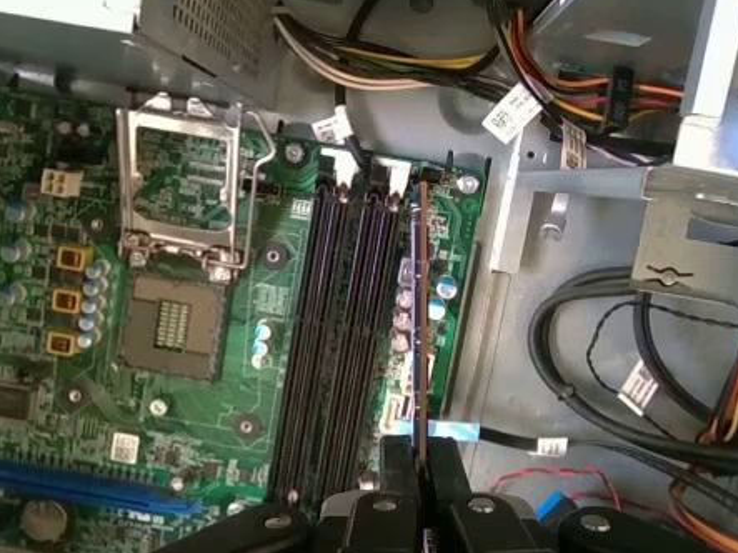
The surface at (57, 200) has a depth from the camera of 0.274 m.
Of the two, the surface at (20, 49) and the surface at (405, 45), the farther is the surface at (405, 45).
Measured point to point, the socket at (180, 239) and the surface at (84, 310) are 0.050 m apart.
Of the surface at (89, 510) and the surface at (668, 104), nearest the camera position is the surface at (668, 104).
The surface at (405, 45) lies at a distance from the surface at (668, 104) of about 0.106 m.
